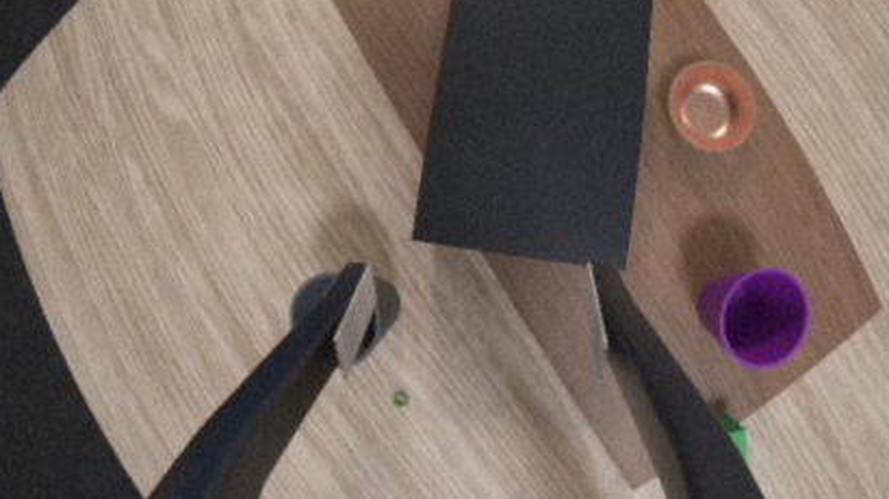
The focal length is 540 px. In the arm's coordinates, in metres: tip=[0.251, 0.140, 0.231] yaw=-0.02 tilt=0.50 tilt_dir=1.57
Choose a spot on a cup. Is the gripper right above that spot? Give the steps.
Cup: at (755, 315)
Going straight down, the gripper lands at: (509, 255)
Gap right in the picture ≈ 0.213 m
Gap up in the picture ≈ -0.056 m
Picture right, in the arm's axes = (cos(yaw), sin(yaw)) = (cos(-0.02), sin(-0.02)) = (1.000, -0.020)
Picture up, in the arm's axes = (-sin(yaw), cos(yaw)) = (0.020, 1.000)
Move = gap right × picture right + gap up × picture up = 0.213 × (1.000, -0.020) + (-0.056) × (0.020, 1.000) = (0.212, -0.060) m
New position = tip + move = (0.251, 0.140) + (0.212, -0.060) = (0.463, 0.080) m
Length of the move = √(0.212² + (-0.060)²) = 0.220 m
Lined up (within 0.02 m)? 0.220 ≥ 0.02, so no
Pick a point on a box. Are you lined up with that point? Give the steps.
Box: at (538, 98)
Going straight down, the gripper lands at: (509, 255)
Gap right in the picture ≈ 0.024 m
Gap up in the picture ≈ 0.109 m
Picture right, in the arm's axes = (cos(yaw), sin(yaw)) = (cos(-0.02), sin(-0.02)) = (1.000, -0.020)
Picture up, in the arm's axes = (-sin(yaw), cos(yaw)) = (0.020, 1.000)
Move = gap right × picture right + gap up × picture up = 0.024 × (1.000, -0.020) + 0.109 × (0.020, 1.000) = (0.026, 0.109) m
New position = tip + move = (0.251, 0.140) + (0.026, 0.109) = (0.277, 0.249) m
Length of the move = √(0.026² + 0.109²) = 0.112 m
Lined up (within 0.02 m)? 0.112 ≥ 0.02, so no
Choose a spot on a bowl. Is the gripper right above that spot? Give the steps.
Bowl: at (712, 107)
Going straight down, the gripper lands at: (509, 255)
Gap right in the picture ≈ 0.182 m
Gap up in the picture ≈ 0.128 m
Picture right, in the arm's axes = (cos(yaw), sin(yaw)) = (cos(-0.02), sin(-0.02)) = (1.000, -0.020)
Picture up, in the arm's axes = (-sin(yaw), cos(yaw)) = (0.020, 1.000)
Move = gap right × picture right + gap up × picture up = 0.182 × (1.000, -0.020) + 0.128 × (0.020, 1.000) = (0.185, 0.124) m
New position = tip + move = (0.251, 0.140) + (0.185, 0.124) = (0.436, 0.264) m
Length of the move = √(0.185² + 0.124²) = 0.223 m
Lined up (within 0.02 m)? 0.223 ≥ 0.02, so no
